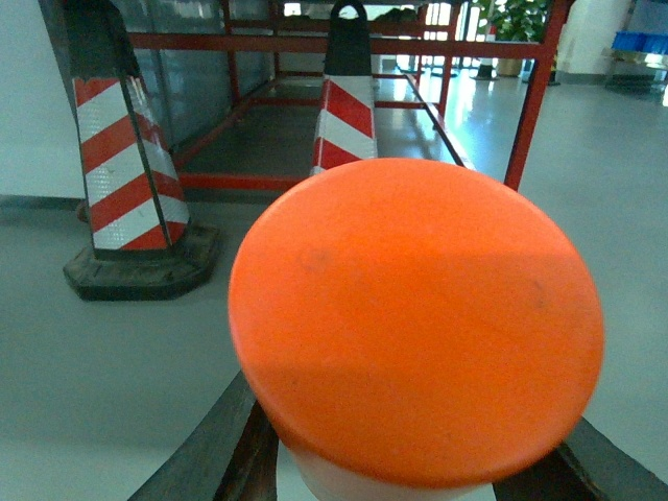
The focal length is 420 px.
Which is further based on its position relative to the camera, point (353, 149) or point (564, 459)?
point (353, 149)

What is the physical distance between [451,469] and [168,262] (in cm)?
111.2

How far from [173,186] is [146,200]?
0.383ft

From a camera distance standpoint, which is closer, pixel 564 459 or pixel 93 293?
pixel 564 459

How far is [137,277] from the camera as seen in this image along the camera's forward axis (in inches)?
40.62

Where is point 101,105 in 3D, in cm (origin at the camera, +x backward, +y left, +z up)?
(-91.0, 52.0, 33.5)

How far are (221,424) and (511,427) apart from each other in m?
0.048

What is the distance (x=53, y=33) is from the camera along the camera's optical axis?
1.099m

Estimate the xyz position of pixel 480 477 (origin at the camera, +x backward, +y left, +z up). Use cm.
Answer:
(-6.3, -2.1, -3.3)

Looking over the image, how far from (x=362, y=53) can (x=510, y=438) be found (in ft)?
3.248

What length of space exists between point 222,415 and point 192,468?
10 millimetres

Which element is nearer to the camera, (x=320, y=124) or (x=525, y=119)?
(x=320, y=124)

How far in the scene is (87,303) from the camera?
1038 mm

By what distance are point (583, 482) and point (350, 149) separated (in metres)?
0.983

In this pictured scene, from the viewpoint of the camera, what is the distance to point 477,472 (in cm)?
6.3

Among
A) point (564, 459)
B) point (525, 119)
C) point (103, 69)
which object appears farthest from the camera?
point (525, 119)

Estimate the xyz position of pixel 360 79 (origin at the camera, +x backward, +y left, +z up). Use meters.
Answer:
(-0.946, -0.042, 0.406)

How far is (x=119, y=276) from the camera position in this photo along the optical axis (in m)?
1.032

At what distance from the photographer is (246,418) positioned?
2.82 inches

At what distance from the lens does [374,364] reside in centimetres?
7.2

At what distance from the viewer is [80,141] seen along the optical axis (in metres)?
0.937

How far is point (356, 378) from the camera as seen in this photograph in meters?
0.072

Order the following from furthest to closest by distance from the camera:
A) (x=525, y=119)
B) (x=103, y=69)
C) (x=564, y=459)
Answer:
1. (x=525, y=119)
2. (x=103, y=69)
3. (x=564, y=459)
